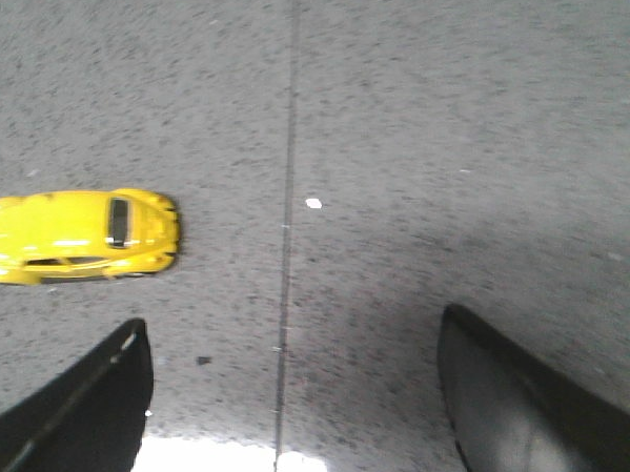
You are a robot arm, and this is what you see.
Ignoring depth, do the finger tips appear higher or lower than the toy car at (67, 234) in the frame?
lower
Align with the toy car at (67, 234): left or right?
left
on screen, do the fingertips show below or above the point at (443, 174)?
below
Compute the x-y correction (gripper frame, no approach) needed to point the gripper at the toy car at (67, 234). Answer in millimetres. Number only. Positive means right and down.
[-114, 31]
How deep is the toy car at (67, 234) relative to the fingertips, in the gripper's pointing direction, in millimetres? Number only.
137
